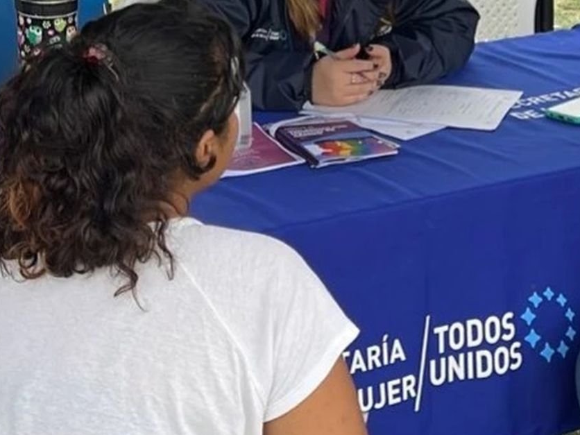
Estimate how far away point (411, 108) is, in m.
2.363
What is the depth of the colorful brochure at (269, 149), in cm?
209.4
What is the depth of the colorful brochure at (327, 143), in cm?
215.8
